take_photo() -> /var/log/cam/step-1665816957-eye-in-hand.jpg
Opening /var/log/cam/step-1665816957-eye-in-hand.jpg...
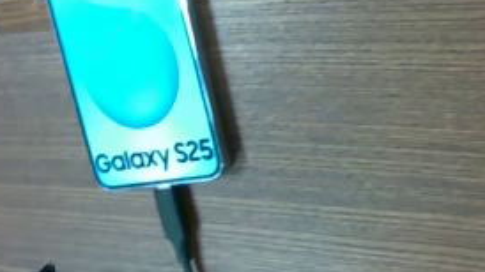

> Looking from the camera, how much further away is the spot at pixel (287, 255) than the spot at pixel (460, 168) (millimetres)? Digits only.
44
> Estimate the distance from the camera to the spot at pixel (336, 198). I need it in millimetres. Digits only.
226
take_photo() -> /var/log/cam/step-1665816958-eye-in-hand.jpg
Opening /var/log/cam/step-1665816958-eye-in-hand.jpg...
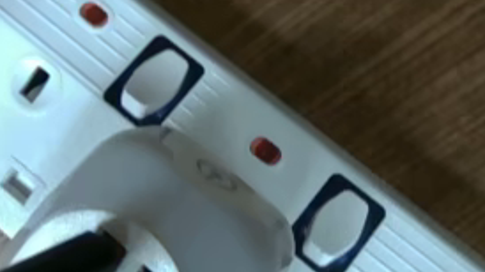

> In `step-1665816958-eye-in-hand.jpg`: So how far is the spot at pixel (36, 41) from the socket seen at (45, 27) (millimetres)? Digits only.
4
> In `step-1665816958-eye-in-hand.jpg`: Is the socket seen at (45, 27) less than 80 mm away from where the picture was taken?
No
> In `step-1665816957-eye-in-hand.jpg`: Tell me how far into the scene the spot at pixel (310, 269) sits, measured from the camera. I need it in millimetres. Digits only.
240
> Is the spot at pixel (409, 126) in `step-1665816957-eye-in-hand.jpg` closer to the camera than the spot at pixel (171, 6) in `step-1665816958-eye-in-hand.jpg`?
No
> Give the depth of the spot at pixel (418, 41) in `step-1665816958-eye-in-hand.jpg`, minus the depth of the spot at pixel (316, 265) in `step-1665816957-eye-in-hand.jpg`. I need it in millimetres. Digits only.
-94
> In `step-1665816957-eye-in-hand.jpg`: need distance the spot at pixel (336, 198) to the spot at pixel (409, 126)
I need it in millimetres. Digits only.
43
